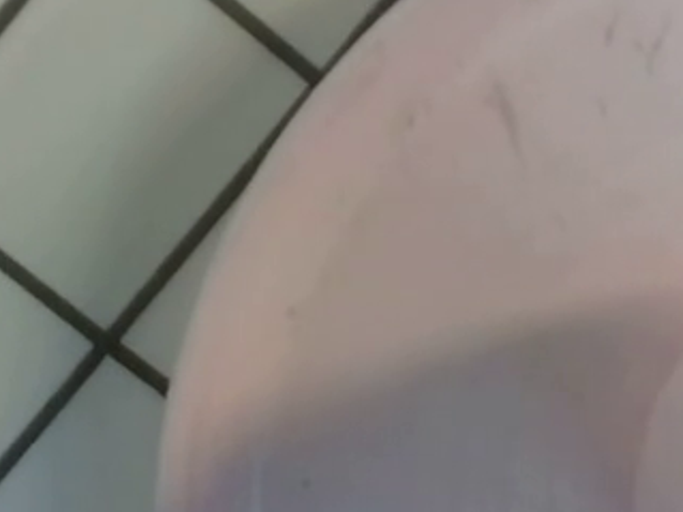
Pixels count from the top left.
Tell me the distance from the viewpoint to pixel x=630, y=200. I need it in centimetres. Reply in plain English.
From where the picture was taken, pixel x=630, y=200 is about 19.6 centimetres away.
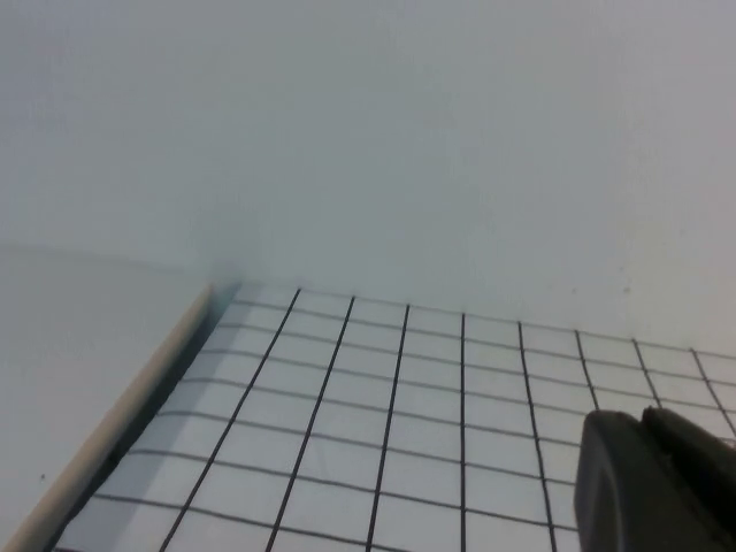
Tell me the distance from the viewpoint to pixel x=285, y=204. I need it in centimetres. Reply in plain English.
From where the picture was taken, pixel x=285, y=204 is about 57.7 centimetres away.
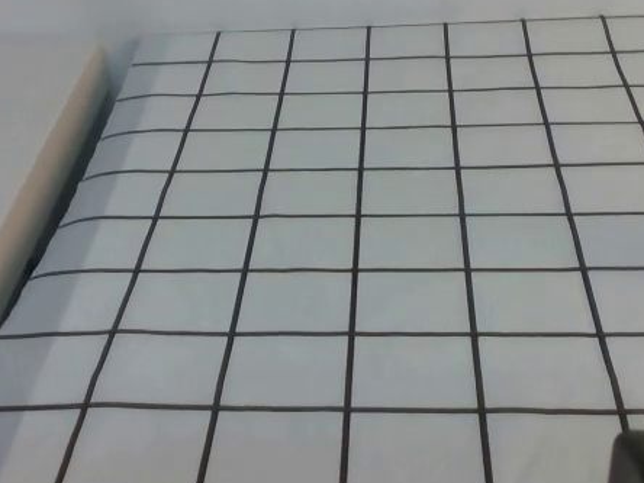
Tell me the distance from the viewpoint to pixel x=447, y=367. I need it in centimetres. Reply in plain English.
From where the picture was taken, pixel x=447, y=367 is about 33.6 centimetres away.
